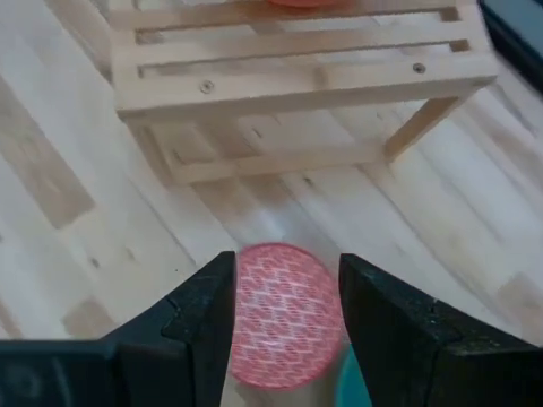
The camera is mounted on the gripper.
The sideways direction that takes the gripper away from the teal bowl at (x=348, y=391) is left.
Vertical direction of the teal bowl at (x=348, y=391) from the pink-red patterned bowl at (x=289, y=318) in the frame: down
